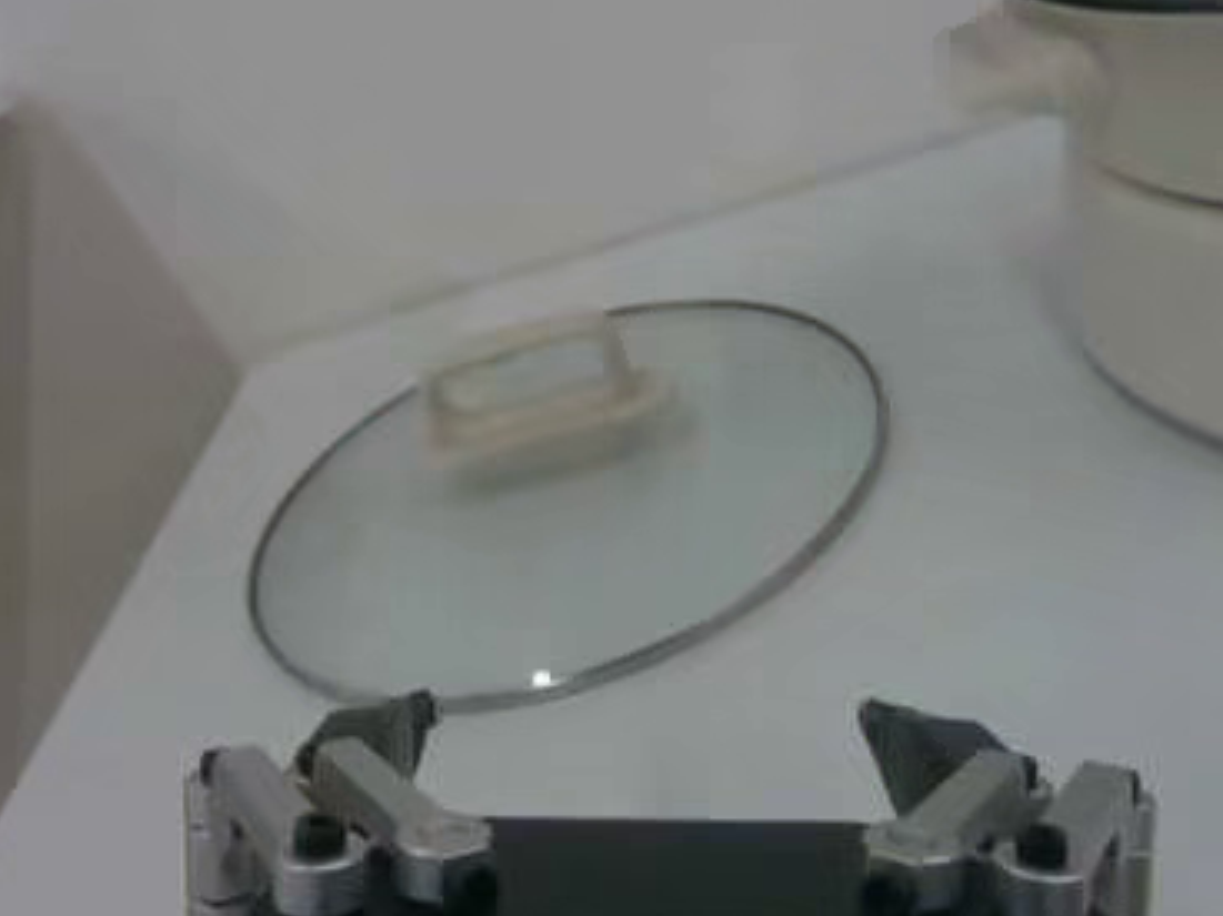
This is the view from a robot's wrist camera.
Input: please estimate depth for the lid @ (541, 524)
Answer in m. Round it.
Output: 0.44 metres or so.
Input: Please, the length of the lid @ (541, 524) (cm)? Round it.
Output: Approximately 27 centimetres.
